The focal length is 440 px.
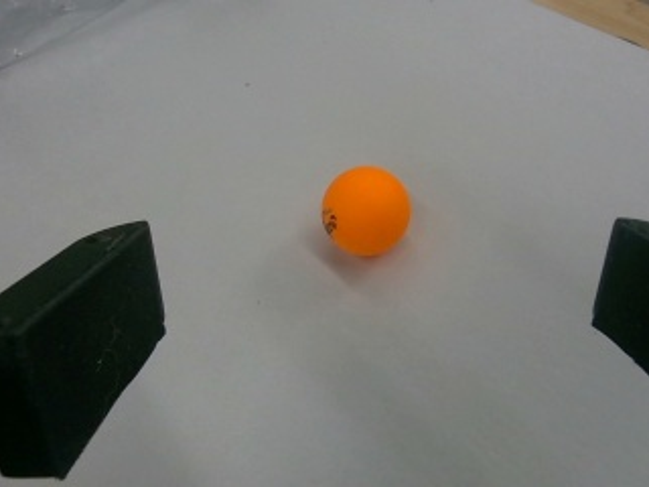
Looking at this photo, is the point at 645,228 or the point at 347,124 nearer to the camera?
the point at 645,228

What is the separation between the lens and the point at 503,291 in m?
0.197

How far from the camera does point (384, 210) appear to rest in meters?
0.187

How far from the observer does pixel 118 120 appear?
0.274 metres

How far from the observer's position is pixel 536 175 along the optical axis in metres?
0.234

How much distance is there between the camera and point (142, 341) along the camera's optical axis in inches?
3.27

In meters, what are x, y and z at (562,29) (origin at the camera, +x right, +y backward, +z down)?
(0.173, -0.309, -0.155)

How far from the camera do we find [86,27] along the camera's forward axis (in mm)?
333

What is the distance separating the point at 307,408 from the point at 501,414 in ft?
0.249

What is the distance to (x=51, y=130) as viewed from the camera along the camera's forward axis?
0.271m

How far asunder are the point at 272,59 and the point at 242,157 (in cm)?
9.2

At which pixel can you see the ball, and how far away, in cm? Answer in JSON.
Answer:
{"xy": [368, 210], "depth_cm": 18.7}

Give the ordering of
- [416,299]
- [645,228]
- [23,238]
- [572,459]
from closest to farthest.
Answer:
[645,228] < [572,459] < [416,299] < [23,238]

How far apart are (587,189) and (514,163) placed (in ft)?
0.131

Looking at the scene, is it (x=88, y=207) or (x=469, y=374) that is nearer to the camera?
(x=469, y=374)

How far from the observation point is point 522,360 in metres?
0.179

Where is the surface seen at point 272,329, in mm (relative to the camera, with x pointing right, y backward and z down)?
(-22, -193, 37)

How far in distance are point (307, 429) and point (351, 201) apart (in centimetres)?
9.3
